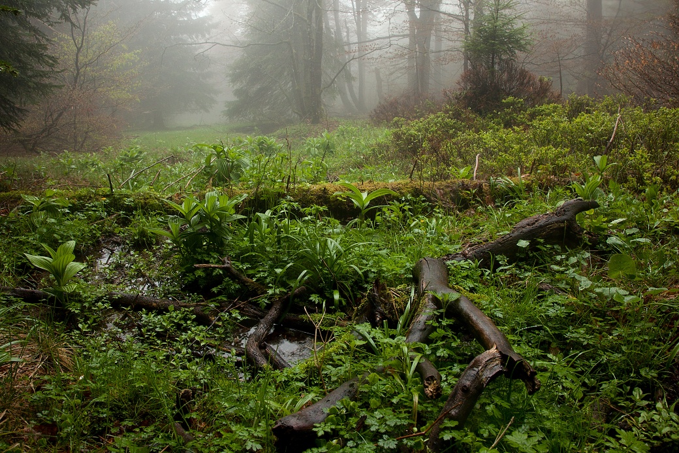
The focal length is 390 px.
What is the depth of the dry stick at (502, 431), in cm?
158.6
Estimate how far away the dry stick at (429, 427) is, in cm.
158.3
